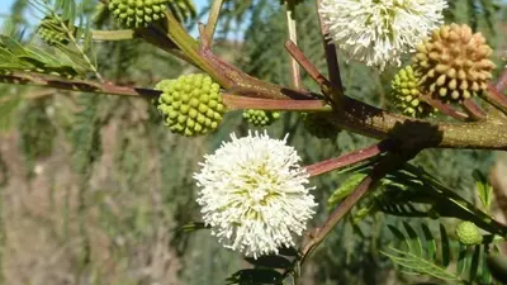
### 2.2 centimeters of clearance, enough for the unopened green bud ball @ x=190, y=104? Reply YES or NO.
YES

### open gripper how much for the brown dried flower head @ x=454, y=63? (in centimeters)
1.2 centimeters

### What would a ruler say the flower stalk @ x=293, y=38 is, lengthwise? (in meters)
0.016 meters

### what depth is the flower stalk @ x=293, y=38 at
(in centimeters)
16.1 centimeters

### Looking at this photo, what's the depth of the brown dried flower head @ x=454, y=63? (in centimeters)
13.7 centimeters

